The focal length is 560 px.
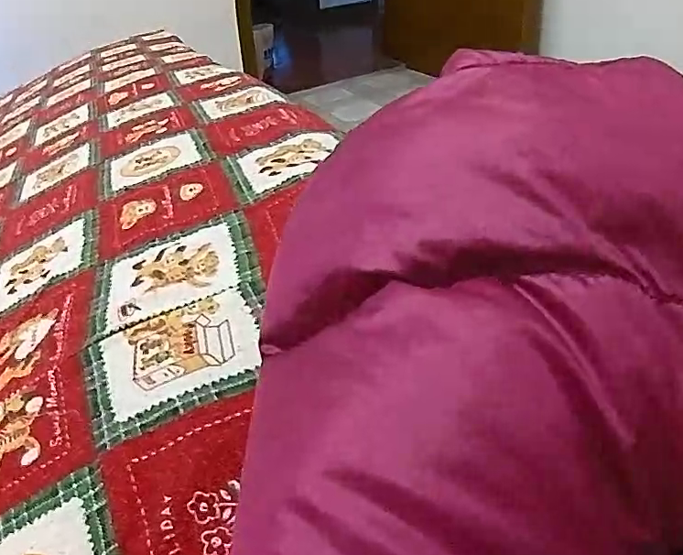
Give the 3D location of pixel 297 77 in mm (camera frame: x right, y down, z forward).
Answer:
(-239, -906, 2483)

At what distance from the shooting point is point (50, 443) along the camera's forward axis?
215 millimetres

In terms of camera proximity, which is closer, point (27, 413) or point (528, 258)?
point (528, 258)

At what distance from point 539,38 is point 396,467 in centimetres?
225.8

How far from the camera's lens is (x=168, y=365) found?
236 mm

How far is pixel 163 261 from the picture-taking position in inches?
11.99

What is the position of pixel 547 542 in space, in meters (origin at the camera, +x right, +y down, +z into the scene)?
(0.030, 0.040, 0.075)

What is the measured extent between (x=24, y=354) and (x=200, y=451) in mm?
139

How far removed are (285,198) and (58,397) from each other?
165 mm

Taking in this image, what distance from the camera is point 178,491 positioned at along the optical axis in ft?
0.610

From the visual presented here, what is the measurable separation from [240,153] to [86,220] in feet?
0.385

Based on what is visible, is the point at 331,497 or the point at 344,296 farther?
the point at 344,296

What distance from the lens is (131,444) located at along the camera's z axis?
20.6 centimetres

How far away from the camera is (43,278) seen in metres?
0.324

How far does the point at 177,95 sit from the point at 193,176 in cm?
22.8

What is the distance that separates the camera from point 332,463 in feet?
0.281

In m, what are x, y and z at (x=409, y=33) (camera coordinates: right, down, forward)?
(0.258, -1.206, 2.620)

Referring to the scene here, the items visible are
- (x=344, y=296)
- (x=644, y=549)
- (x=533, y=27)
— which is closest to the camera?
(x=644, y=549)

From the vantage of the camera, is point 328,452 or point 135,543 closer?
point 328,452

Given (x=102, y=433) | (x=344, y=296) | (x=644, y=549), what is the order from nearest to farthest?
(x=644, y=549)
(x=344, y=296)
(x=102, y=433)

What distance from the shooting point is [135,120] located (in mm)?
529

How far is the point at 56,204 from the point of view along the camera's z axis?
0.411m

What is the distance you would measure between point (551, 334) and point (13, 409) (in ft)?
0.813
